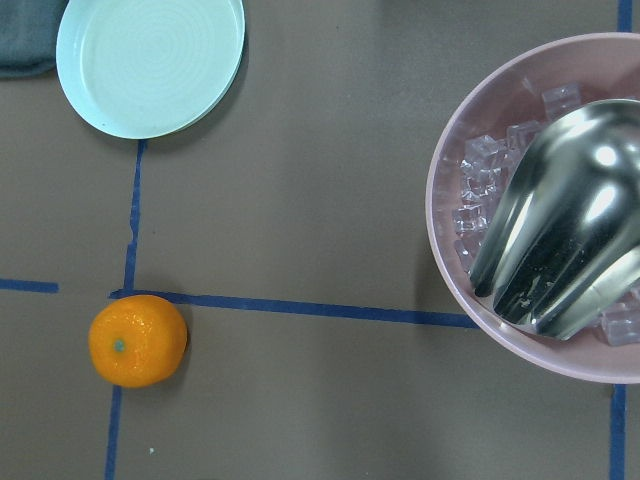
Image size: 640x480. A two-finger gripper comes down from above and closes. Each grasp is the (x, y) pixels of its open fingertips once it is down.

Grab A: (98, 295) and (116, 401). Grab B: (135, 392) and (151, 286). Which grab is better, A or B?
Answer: B

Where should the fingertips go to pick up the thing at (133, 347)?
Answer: [[134, 286], [152, 393]]

